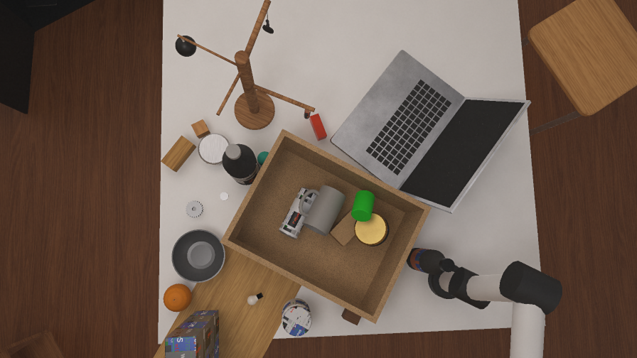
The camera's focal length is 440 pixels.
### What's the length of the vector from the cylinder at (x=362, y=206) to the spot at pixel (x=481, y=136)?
35.3 cm

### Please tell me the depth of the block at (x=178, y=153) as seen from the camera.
It's roughly 113.7 cm from the lens.

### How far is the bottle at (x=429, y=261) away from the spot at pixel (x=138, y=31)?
About 186.2 cm, straight-line.

